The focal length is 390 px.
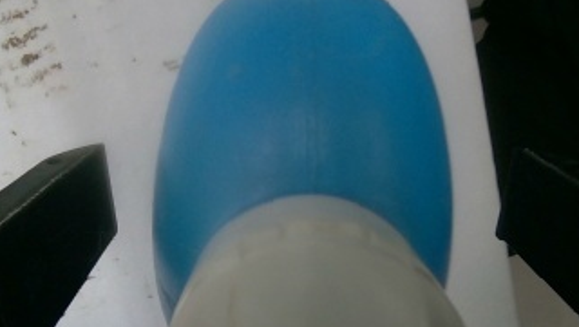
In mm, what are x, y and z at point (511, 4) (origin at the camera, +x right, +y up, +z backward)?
(202, 146, -362)

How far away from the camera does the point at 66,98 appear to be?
0.216 m

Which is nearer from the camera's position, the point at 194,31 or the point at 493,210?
the point at 194,31

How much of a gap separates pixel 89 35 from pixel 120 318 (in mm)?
177

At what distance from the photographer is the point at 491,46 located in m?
0.387

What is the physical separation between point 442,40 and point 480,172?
80mm

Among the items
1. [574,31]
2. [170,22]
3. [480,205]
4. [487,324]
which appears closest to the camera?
[170,22]

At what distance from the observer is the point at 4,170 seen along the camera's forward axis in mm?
225

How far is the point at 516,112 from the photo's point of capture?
1.167 ft

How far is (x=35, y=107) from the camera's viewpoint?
21.6cm

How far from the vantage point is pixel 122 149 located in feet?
0.735

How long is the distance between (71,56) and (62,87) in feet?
0.061

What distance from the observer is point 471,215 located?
24.3 centimetres

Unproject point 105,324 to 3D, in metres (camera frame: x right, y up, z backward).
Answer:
(-0.119, -0.104, -0.252)

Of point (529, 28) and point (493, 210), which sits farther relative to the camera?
point (529, 28)

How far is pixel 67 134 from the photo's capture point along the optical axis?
22.1cm

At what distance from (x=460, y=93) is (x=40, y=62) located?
0.778ft

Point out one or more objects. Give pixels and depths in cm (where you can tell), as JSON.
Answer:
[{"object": "whitish ribbed collar", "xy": [317, 288]}, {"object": "brown smudges", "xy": [18, 28], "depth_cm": 20.5}, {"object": "blue bottle", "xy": [303, 125]}]
